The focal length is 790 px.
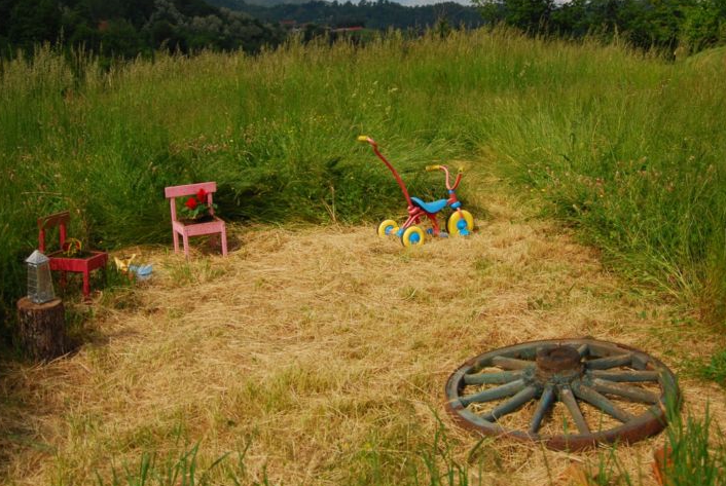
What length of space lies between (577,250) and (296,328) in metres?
1.95

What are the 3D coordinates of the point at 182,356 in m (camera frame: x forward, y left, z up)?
(3.86, 0.88, -0.55)

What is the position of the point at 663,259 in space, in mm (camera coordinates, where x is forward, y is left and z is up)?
(4162, -1590, -87)

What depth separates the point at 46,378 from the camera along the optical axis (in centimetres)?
361

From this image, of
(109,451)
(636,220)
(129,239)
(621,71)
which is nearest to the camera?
(109,451)

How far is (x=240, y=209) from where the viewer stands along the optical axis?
6.05m

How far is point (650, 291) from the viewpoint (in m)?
4.20

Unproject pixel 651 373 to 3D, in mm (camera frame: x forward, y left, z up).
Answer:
(3219, -1178, -533)

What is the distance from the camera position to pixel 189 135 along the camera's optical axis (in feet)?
21.3

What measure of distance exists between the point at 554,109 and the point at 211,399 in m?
4.71

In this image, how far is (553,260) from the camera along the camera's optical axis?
16.1 feet

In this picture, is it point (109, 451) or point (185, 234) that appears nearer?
point (109, 451)

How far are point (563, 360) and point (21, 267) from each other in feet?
9.38

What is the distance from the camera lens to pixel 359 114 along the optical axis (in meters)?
7.14

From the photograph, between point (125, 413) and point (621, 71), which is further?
point (621, 71)

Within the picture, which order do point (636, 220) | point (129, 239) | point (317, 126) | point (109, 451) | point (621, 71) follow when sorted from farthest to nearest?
1. point (621, 71)
2. point (317, 126)
3. point (129, 239)
4. point (636, 220)
5. point (109, 451)

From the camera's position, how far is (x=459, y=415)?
3.08 m

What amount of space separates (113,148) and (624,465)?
4425 millimetres

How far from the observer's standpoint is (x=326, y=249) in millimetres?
5392

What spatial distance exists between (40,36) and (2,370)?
10601 mm

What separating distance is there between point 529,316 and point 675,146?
64.8 inches

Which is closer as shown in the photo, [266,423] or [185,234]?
[266,423]

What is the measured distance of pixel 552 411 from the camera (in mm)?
3159
